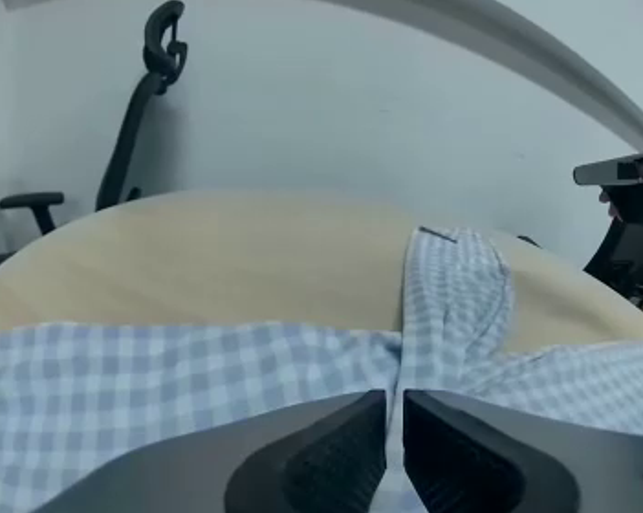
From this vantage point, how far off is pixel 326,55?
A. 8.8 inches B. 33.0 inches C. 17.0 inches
B.

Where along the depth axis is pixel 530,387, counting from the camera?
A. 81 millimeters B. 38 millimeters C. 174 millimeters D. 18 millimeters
C.

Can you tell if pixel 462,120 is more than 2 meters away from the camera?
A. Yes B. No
B.

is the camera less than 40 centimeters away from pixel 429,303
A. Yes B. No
A.

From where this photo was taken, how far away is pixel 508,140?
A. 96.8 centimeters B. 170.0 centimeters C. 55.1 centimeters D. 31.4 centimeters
A.

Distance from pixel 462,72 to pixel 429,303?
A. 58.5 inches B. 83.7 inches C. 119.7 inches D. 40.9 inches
D.

